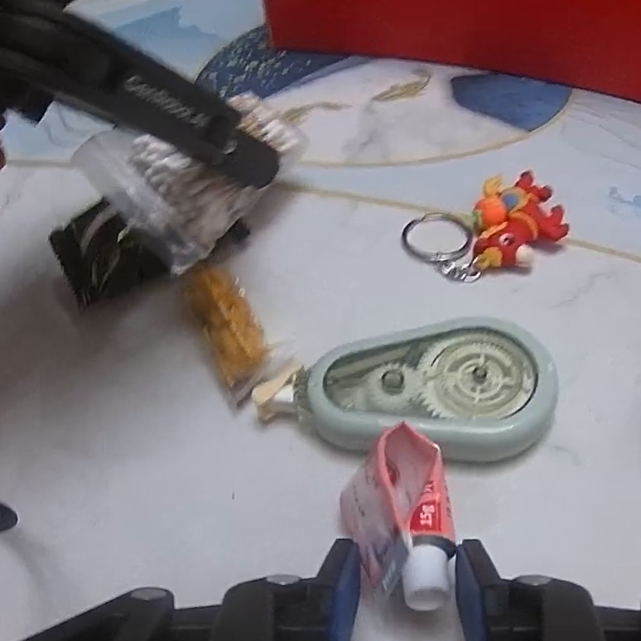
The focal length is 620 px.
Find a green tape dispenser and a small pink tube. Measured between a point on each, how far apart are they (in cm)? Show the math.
Green tape dispenser: pixel (440, 389), depth ~ 19.7 cm
Small pink tube: pixel (402, 515), depth ~ 13.9 cm
Difference in the image plane ~ 3.2 cm
Depth difference = 19.7 - 13.9 = 5.8 cm
Distance = sqrt(difference in the image plane**2 + depth difference**2) = sqrt(3.2**2 + 5.8**2) = 6.6 cm
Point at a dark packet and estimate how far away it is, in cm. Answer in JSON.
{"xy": [100, 253], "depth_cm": 22.3}
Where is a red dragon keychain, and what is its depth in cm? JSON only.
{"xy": [506, 228], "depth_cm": 24.6}
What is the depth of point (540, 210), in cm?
24.4
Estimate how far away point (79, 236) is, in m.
0.22
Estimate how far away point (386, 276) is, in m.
0.24
